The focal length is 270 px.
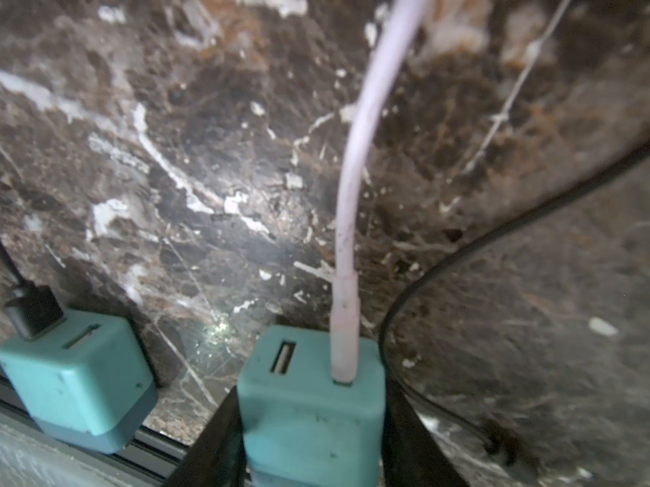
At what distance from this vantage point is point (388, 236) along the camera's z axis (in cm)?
7.3

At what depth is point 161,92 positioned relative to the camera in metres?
0.07

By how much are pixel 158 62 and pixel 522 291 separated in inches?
4.21

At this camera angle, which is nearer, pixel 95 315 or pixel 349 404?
pixel 349 404

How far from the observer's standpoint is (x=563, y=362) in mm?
79

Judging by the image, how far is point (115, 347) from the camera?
4.02 inches

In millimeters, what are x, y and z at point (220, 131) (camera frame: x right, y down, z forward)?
(-27, -27, 70)

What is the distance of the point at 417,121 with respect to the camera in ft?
0.20

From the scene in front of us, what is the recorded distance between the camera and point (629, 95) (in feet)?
0.17

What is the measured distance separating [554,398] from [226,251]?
0.354ft

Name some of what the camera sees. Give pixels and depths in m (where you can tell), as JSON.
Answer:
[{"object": "teal USB charger", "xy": [312, 422], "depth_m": 0.072}, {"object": "white cable", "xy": [351, 190]}]

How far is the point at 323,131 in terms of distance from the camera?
0.215 ft

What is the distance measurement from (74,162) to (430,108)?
0.10m

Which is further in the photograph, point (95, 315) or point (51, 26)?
point (95, 315)

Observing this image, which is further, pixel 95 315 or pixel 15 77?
pixel 95 315

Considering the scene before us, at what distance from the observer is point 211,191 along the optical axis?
78mm

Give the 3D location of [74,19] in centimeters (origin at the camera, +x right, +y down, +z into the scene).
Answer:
(-6.3, -5.2, 6.5)

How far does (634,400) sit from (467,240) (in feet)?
0.22
